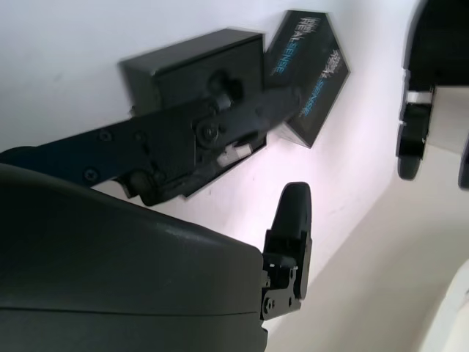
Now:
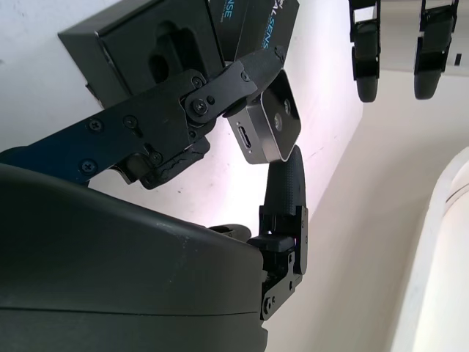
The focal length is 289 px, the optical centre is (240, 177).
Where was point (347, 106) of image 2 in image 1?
[376, 171]
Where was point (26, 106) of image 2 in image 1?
[71, 121]
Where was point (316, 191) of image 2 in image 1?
[328, 249]
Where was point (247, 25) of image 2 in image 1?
[296, 83]
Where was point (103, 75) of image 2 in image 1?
[149, 107]
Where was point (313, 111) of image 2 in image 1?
[341, 171]
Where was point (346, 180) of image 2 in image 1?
[361, 244]
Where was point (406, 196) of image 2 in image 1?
[421, 275]
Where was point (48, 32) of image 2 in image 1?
[111, 59]
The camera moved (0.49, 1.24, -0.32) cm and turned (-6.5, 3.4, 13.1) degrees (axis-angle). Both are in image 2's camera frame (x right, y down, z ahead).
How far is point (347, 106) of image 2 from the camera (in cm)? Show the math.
Same point in image 1: (376, 171)
Lens distortion: small
Corrected for the turn = (376, 171) rotated by (6.5, -3.4, -13.1) degrees = (349, 110)
Parallax in y = 110 - 106 = 4 px, too small to triangulate
Depth ≈ 69.4 cm
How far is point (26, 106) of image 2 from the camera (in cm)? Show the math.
Same point in image 1: (71, 121)
Lens distortion: small
Corrected for the turn = (71, 121) rotated by (6.5, -3.4, -13.1) degrees = (30, 128)
Parallax in y = 128 - 106 = 22 px
Pixels from centre = 128 - 177 = -49 px
Depth = (focal length * move down - pixels from centre * move ahead) / parallax = (289 * 1.24 - (-49) * (-0.32)) / 22 = (358.36 - 15.68) / 22 = 342.68 / 22 = 15.6 cm
